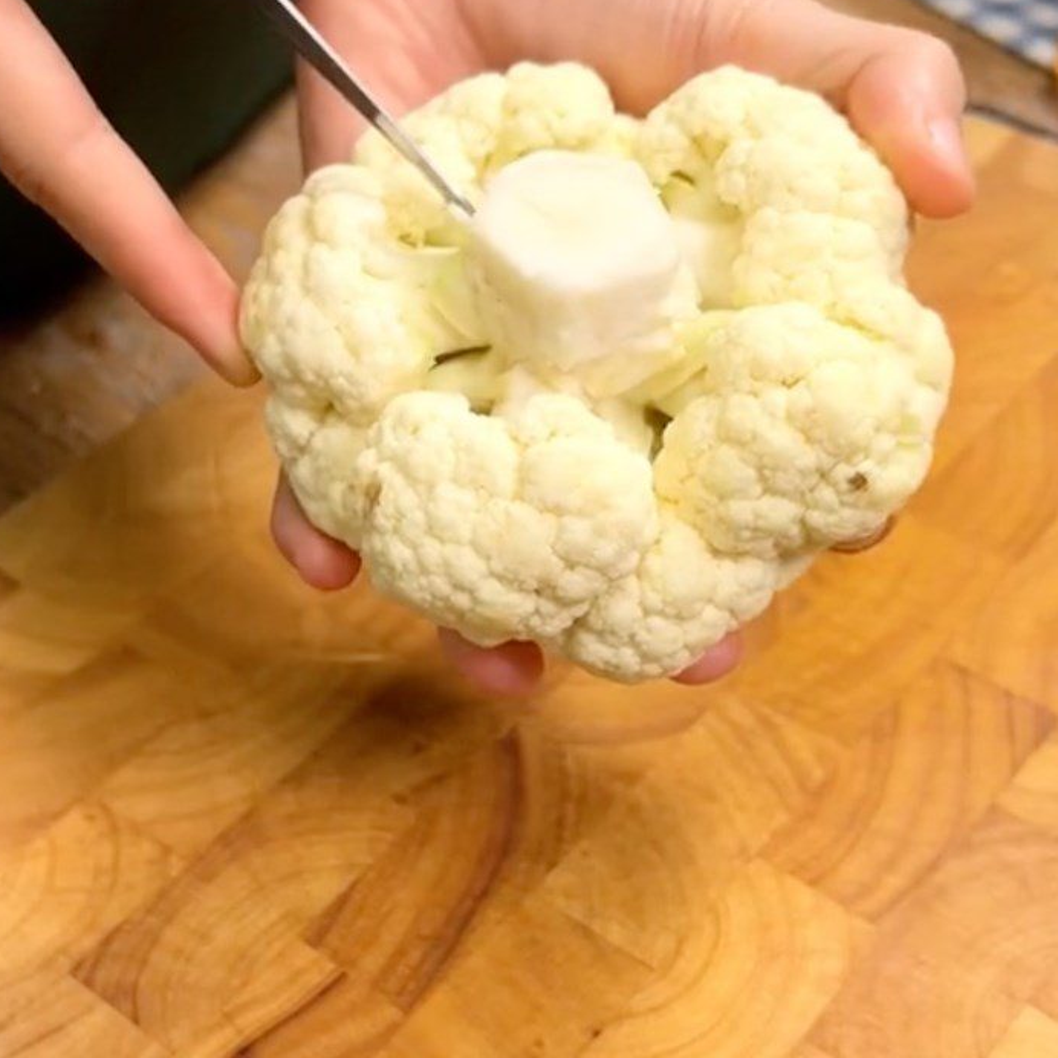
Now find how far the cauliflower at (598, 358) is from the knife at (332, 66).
approx. 8.0 centimeters
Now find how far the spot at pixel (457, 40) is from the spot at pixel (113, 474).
approx. 13.0 centimeters
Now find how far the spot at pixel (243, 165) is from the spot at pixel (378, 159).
approx. 20.0 centimeters
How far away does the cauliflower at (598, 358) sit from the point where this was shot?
approx. 54.8 centimeters
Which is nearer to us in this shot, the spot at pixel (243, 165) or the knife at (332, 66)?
the knife at (332, 66)
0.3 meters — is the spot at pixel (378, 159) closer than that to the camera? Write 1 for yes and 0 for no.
0
